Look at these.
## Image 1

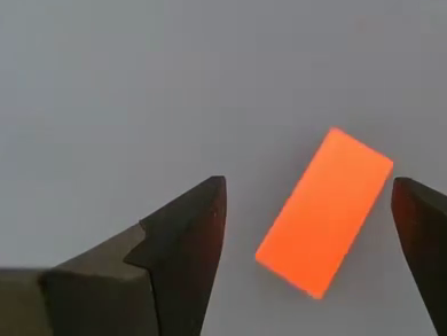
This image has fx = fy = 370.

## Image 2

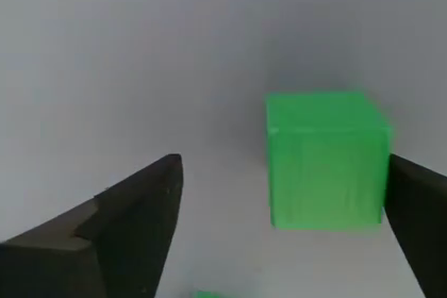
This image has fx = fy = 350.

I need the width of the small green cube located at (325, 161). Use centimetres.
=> approx. 3.1 centimetres
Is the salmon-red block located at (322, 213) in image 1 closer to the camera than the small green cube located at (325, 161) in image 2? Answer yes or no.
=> no
